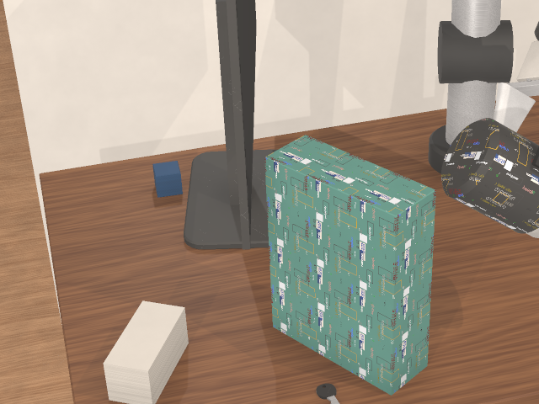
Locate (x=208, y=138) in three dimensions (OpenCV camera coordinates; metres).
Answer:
(-0.099, -0.103, 1.781)

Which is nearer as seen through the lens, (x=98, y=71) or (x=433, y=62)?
(x=98, y=71)

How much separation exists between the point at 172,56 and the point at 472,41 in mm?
531

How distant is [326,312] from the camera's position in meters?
1.105

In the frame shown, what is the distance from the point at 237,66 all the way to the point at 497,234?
465 millimetres

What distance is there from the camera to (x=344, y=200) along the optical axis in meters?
1.014

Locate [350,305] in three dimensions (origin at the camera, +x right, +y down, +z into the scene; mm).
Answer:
(79, 101, 1072)

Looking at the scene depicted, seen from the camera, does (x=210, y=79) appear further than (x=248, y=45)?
Yes

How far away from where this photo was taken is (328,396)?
42.74 inches

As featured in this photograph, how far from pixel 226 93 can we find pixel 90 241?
24.6 cm

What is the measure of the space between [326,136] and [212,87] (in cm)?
28.0

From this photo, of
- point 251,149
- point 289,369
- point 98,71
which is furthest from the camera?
point 98,71

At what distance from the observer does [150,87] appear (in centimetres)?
170.9

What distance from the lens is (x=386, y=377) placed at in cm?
107.9

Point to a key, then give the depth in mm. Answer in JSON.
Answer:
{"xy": [328, 392], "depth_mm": 1090}

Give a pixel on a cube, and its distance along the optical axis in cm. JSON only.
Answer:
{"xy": [168, 178], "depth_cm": 140.2}

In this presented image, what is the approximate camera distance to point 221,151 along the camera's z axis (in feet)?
4.878

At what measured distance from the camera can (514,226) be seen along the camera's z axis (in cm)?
103.9

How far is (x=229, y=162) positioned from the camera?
134.0cm
